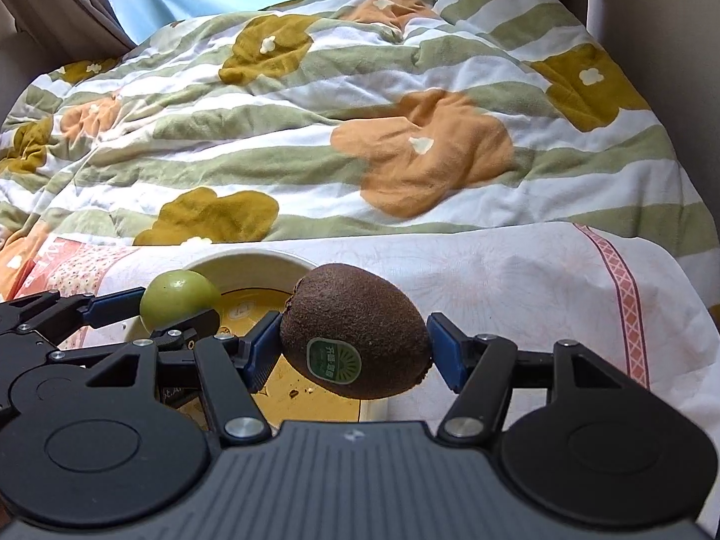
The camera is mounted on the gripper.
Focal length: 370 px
How far should the jaws open to grab the kiwi at [354, 335]? [centimetres] Answer in a sentence.
The real-world width of the kiwi at [354, 335] is close to 5.4 centimeters.

When you look at this photo, can you tell me which of the two, the striped quilt at [456, 102] or the green apple at [179, 294], is positioned farther away from the camera that took it? Answer in a sentence.
Between the striped quilt at [456, 102] and the green apple at [179, 294], the object deeper in the scene is the striped quilt.

What depth does the camera see the kiwi at [354, 335] at? [centimetres] Answer in a sentence.
The z-distance from the camera to the kiwi at [354, 335] is 11.5 centimeters.

